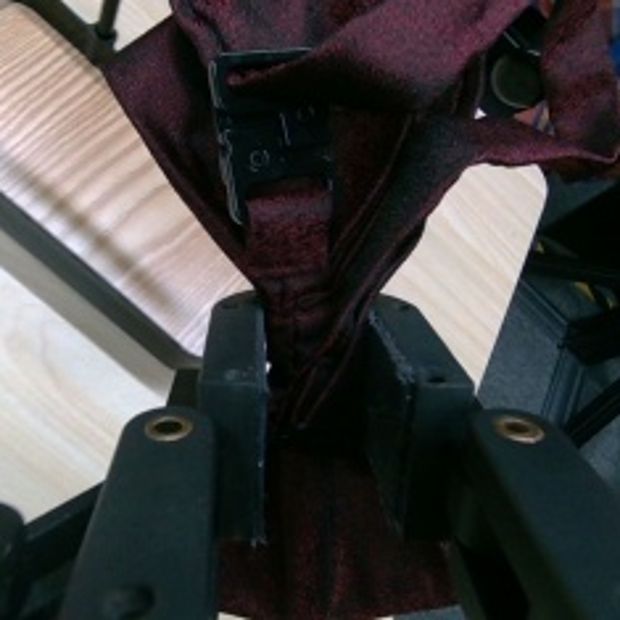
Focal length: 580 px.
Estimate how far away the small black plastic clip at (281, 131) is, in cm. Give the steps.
Physical size ≈ 1.7 cm
Edges: (219, 140), (327, 126)
Size in pixels = sqrt((327 - 219)^2 + (140 - 126)^2) = 109 px
Depth = focal length * physical size / size in pixels = 580 * 1.7 / 109 = 9.0 cm
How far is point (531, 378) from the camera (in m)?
1.309
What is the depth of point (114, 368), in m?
0.259
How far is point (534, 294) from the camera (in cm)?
140.2
